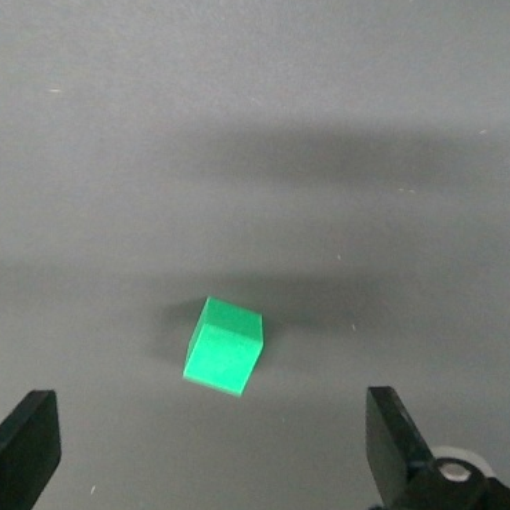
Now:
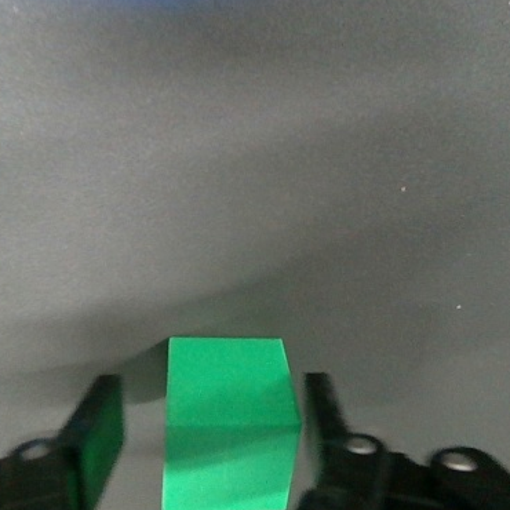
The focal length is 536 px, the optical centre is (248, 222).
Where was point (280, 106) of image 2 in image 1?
[295, 208]
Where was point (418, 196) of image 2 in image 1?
[347, 267]
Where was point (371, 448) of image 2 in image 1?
on the gripper
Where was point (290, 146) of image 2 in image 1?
[294, 227]
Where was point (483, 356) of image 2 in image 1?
[362, 363]
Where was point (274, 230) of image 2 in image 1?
[276, 263]
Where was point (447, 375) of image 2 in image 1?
[341, 369]
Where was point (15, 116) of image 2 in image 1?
[183, 179]
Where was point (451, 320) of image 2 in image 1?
[350, 337]
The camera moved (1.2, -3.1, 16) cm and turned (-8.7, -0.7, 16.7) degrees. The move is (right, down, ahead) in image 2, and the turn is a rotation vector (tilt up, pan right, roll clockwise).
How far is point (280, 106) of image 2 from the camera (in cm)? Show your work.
Same point in image 1: (295, 208)
Lens distortion: small
Without the rotation = (295, 208) rotated by (8.7, 0.7, -16.7) degrees = (284, 112)
Parallax in y = 112 - 106 = 6 px, too small to triangulate
Depth ~ 13.3 cm
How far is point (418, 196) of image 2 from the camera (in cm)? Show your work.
Same point in image 1: (347, 267)
Lens distortion: small
Without the rotation = (347, 267) rotated by (8.7, 0.7, -16.7) degrees = (351, 155)
Parallax in x = 351 - 418 = -67 px
Pixels from centre = 351 - 248 = 103 px
Depth = (focal length * move right - pixels from centre * move ahead) / parallax = (536 * 1.2 - 103 * 16) / (-67) = (643.2 - 1648) / (-67) = -1004.8 / (-67) = 15.0 cm
